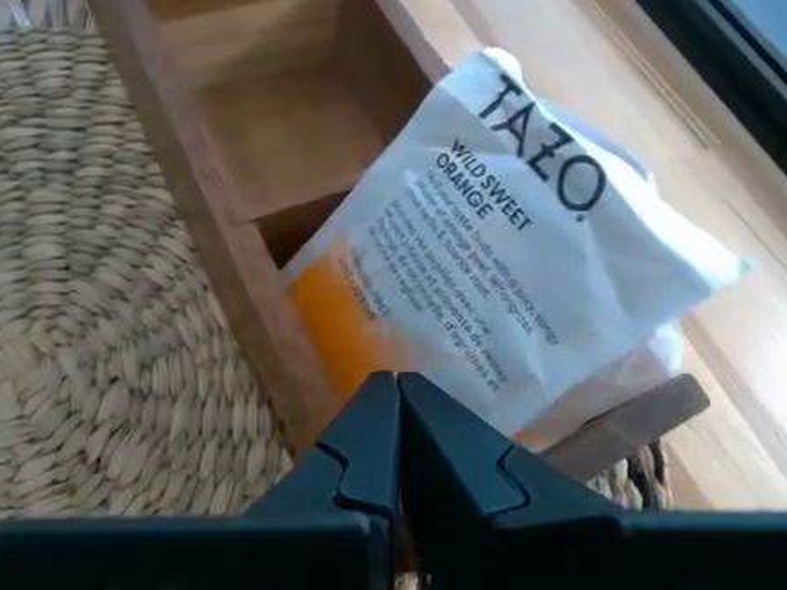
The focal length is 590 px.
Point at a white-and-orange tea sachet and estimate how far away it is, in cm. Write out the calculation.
Pixel: (492, 256)
Endpoints: (366, 173), (632, 396)
Size in the image = √((632 - 366)² + (396 - 173)²) = 347 px
Real size ≈ 6.9 cm
Depth = focal length · real size / size in the image = 590 · 6.9 / 347 = 11.7 cm
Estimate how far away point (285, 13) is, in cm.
18.1
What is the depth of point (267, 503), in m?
0.06
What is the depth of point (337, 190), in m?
0.14
